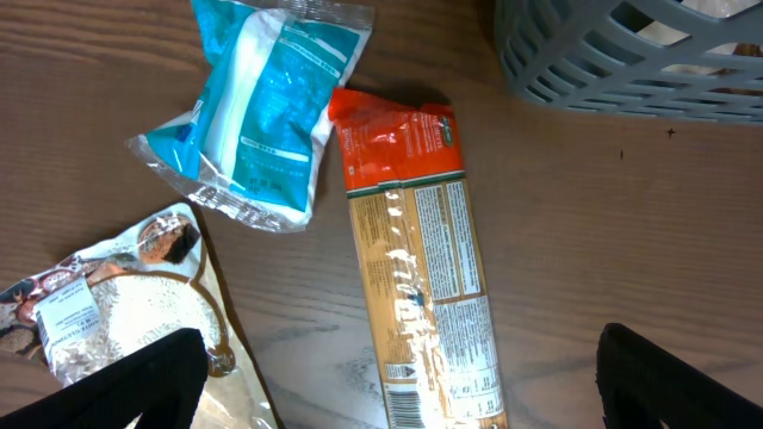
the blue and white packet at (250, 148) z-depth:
0.236m.
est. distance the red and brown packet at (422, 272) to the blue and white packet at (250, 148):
0.133m.
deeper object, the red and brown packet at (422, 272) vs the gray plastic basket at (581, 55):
The red and brown packet.
